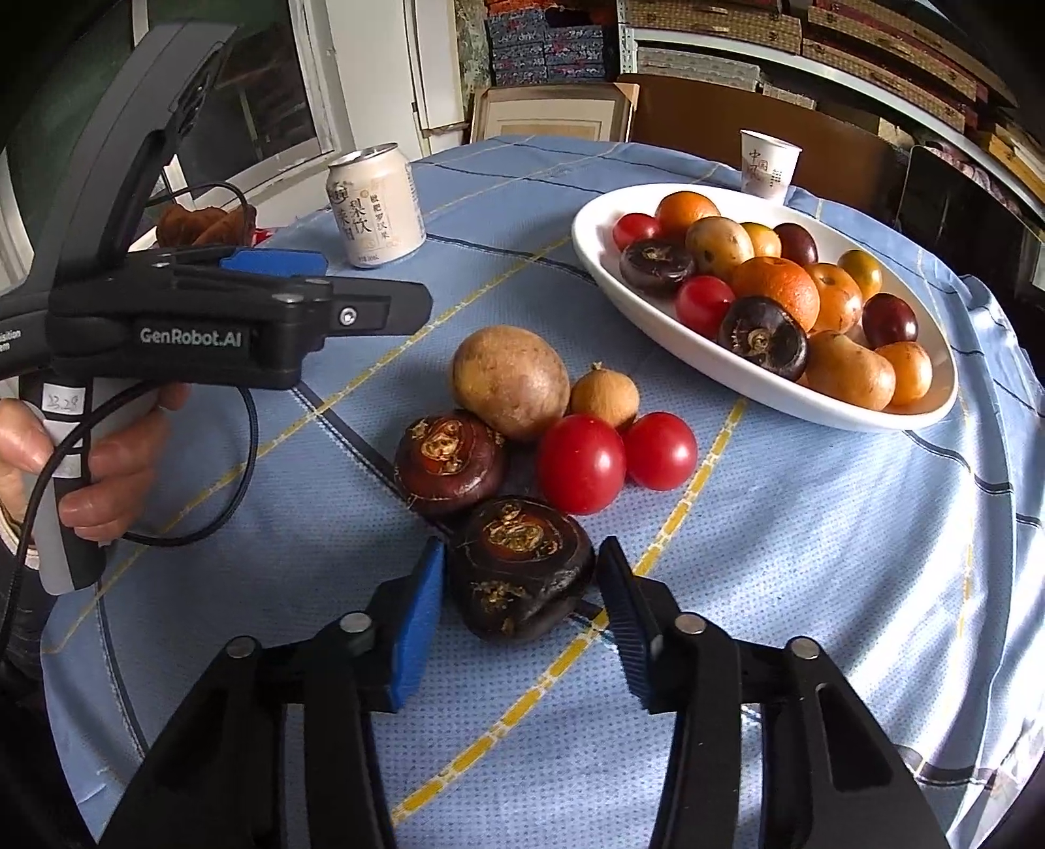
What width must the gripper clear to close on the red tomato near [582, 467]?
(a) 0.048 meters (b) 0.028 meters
b
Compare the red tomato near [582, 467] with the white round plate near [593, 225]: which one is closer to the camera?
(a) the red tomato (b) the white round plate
a
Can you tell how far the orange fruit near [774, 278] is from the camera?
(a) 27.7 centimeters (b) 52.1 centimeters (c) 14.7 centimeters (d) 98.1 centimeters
c
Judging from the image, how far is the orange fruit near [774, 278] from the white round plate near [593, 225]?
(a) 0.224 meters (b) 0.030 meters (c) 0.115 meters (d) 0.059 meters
c
